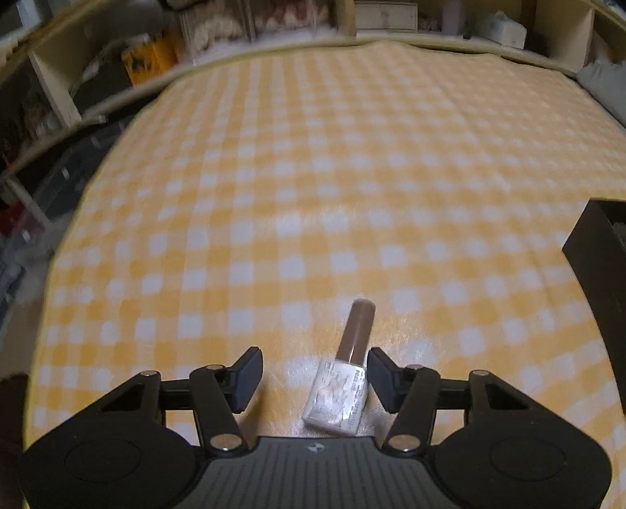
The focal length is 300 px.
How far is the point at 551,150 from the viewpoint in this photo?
0.31m

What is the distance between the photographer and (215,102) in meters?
0.40

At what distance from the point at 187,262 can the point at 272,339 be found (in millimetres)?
100

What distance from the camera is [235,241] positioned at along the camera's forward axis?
0.24 meters

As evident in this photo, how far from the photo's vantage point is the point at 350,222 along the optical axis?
25.1 centimetres

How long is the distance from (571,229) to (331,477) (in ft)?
1.11

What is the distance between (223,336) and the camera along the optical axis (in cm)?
19.6

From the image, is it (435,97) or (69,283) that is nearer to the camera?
(69,283)

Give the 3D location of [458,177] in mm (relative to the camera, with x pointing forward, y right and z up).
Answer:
(282, 151, 83)

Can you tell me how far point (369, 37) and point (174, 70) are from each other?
42.6cm

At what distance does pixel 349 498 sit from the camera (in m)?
0.04

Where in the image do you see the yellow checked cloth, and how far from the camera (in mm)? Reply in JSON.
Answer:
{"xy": [316, 170], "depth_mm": 291}

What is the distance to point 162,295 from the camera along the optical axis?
21.7 cm

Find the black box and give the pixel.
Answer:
[599, 292]

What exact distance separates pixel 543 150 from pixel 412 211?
0.853 ft

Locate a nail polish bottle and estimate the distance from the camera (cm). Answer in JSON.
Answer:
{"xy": [339, 388], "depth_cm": 15.3}

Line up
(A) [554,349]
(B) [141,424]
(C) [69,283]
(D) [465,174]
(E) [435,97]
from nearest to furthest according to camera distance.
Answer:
(B) [141,424], (A) [554,349], (C) [69,283], (D) [465,174], (E) [435,97]

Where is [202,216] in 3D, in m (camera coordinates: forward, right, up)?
(0.262, -0.100, 0.036)

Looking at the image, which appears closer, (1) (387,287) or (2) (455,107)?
(1) (387,287)

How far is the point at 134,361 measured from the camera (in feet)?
0.61
